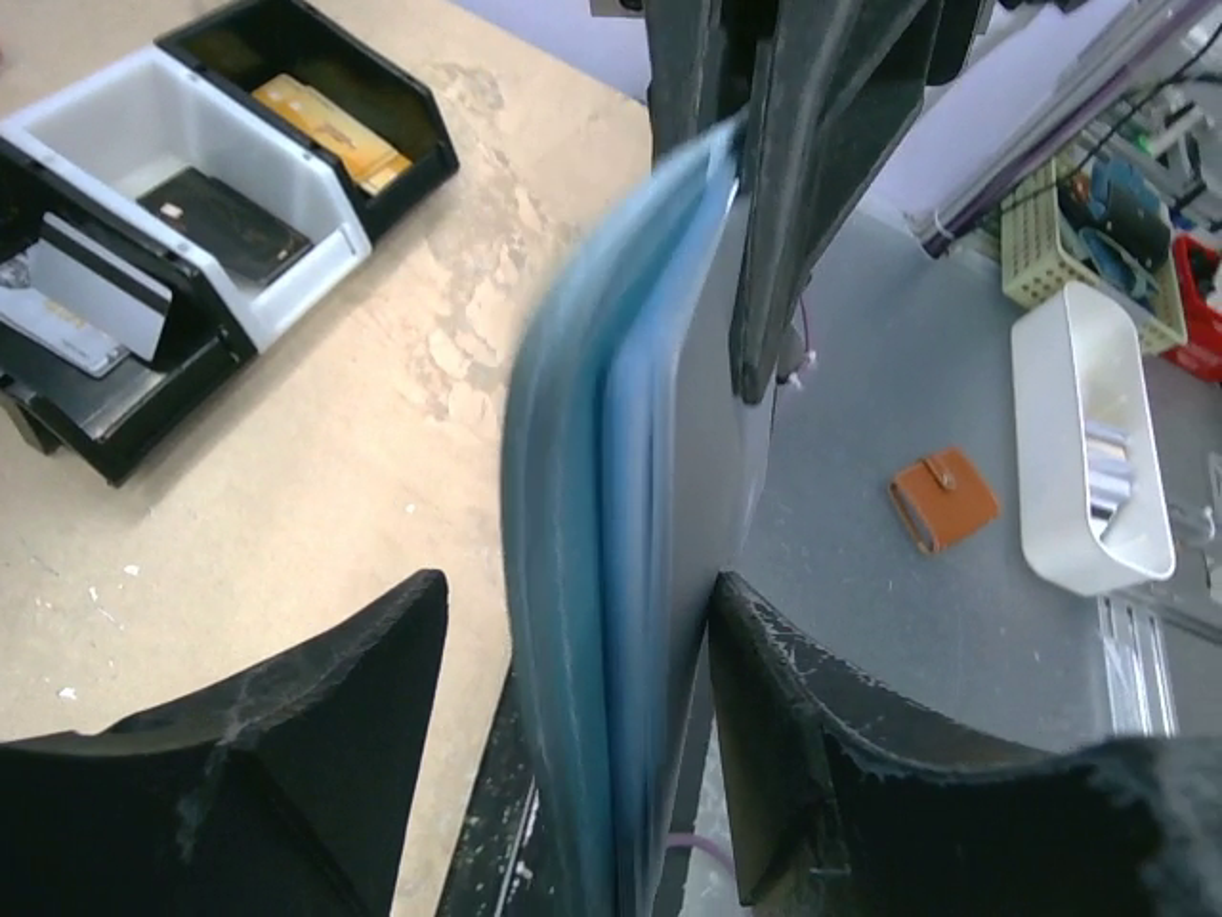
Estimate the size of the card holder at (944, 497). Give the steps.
Actual span ≈ 7.8 cm
Edges: (920, 461), (965, 536)
Apparent span = √((965 − 920)² + (536 − 461)²) = 87 px
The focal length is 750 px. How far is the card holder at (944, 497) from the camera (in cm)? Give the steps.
Depth = focal length × actual span ÷ apparent span = 750 × 7.8 ÷ 87 = 67.2 cm
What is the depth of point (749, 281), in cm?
10.5
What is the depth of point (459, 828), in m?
0.438
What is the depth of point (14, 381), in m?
0.377
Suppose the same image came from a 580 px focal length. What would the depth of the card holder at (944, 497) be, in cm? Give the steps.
Depth = focal length × actual span ÷ apparent span = 580 × 7.8 ÷ 87 = 52.0 cm
